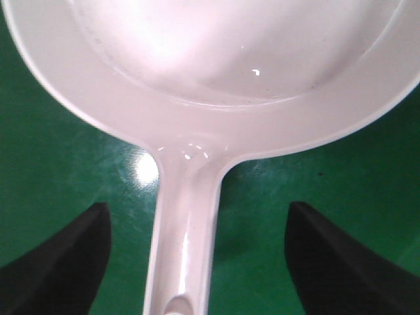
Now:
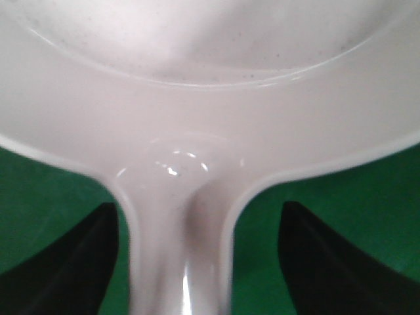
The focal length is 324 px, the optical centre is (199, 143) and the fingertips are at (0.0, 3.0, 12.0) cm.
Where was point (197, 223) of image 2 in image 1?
[199, 186]
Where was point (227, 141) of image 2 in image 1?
[221, 139]
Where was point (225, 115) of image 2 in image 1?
[226, 125]
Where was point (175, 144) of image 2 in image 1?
[190, 139]
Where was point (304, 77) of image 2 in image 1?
[283, 105]
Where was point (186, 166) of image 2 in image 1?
[197, 154]
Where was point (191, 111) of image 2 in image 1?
[204, 120]
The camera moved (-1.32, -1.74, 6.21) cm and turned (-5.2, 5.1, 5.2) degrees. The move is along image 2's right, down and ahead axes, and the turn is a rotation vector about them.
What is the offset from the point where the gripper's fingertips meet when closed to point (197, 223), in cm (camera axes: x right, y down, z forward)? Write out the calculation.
In image 1: (199, 186)
Lens distortion: small
Without the rotation = (199, 186) rotated by (5.2, -5.1, -5.2) degrees = (173, 158)
Disparity in y = 158 - 223 = -65 px
Pixels from centre = 158 - 143 = 15 px
Depth = (focal length * move down - pixels from centre * move ahead) / disparity = (324 * (-1.74) - 15 * 6.21) / (-65) = (-563.76 - 93.15) / (-65) = -656.91 / (-65) = 10.1 cm
Right of the camera = (x - centre x) * depth / focal length = (197 - 199) * 10.1 / 324 = -0.1 cm
Down from the camera = (y - centre y) * depth / focal length = (223 - 143) * 10.1 / 324 = 2.5 cm
From the fingertips = (right, down, depth) - fingertips = (-0.1, 2.5, 10.1) - (0.0, 3.0, 12.0) = (-0.1, -0.5, -1.9) cm
Between the fingers? maybe
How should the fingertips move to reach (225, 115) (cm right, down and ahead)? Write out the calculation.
In image 1: (226, 125)
Lens distortion: small
Without the rotation = (226, 125) rotated by (5.2, -5.1, -5.2) degrees = (194, 94)
Disparity in x = 194 - 225 = -31 px
Pixels from centre = 194 - 199 = -5 px
Depth = (focal length * move right - pixels from centre * move ahead) / disparity = (324 * (-1.32) - (-5) * 6.21) / (-31) = (-427.68 - (-31.05)) / (-31) = -396.63 / (-31) = 12.8 cm
Right of the camera = (x - centre x) * depth / focal length = (225 - 199) * 12.8 / 324 = 1.0 cm
Down from the camera = (y - centre y) * depth / focal length = (115 - 143) * 12.8 / 324 = -1.1 cm
From the fingertips = (right, down, depth) - fingertips = (1.0, -1.1, 12.8) - (0.0, 3.0, 12.0) = (1.0, -4.1, 0.8) cm
Between the fingers? no
